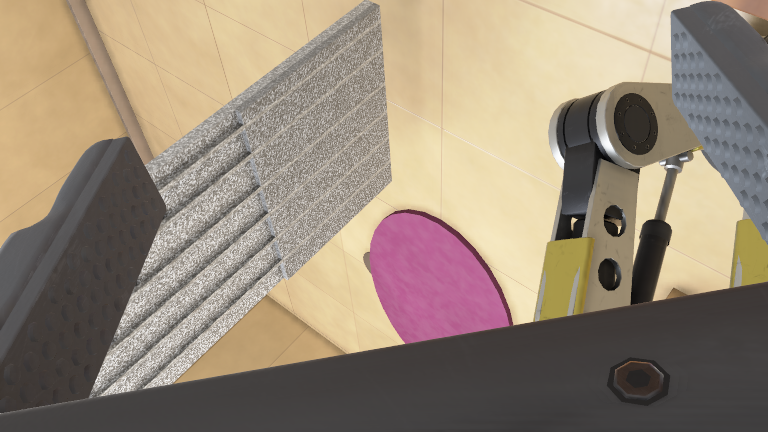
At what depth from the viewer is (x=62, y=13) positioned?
9.132ft

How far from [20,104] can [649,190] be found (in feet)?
7.881

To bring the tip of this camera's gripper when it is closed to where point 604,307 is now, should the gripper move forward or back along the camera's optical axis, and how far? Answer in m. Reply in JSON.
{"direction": "forward", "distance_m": 0.637}

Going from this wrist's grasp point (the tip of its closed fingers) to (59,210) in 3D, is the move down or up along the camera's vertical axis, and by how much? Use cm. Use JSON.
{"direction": "down", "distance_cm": 1.9}

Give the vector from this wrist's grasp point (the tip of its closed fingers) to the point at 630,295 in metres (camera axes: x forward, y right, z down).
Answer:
(0.660, 0.273, 0.109)

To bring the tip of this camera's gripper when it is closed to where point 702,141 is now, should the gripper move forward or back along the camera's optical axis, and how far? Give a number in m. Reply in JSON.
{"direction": "back", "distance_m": 0.021}

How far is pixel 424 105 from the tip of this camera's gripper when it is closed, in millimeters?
1684

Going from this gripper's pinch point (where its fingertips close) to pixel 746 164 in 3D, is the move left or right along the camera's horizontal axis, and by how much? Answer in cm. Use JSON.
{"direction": "right", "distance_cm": 5.3}

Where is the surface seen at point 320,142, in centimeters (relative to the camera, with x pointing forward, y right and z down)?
(145.8, -12.7, -14.8)

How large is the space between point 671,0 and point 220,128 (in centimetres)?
77.5

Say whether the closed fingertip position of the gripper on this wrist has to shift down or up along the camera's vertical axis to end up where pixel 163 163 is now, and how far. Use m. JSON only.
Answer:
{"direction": "up", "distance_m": 0.063}

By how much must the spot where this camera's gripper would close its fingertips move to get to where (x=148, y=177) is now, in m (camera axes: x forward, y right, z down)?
(0.008, -0.054, 0.012)

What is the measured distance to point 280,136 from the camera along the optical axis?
4.410ft

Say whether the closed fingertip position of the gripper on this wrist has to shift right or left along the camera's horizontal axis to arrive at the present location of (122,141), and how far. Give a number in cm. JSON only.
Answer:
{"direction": "left", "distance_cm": 5.7}

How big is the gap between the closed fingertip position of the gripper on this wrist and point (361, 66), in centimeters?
132.2

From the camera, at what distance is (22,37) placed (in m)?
2.703

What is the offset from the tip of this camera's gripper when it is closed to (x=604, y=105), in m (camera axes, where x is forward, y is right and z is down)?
(0.651, 0.241, -0.102)

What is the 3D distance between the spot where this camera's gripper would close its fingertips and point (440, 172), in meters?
1.816

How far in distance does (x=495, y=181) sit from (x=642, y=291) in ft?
3.258

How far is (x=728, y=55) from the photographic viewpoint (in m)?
0.119
